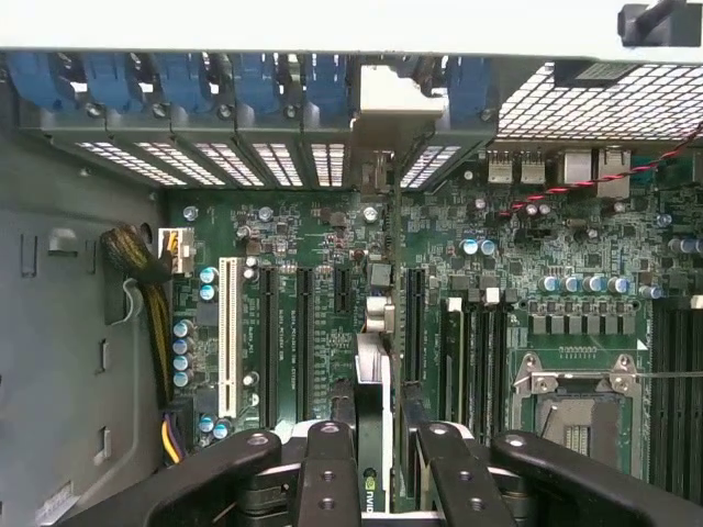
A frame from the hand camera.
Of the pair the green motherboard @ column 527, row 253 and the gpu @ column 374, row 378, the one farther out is the green motherboard.
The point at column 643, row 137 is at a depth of 0.204 m.
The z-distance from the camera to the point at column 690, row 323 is 0.243 m.
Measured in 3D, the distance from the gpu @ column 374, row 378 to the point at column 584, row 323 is 0.162 m.
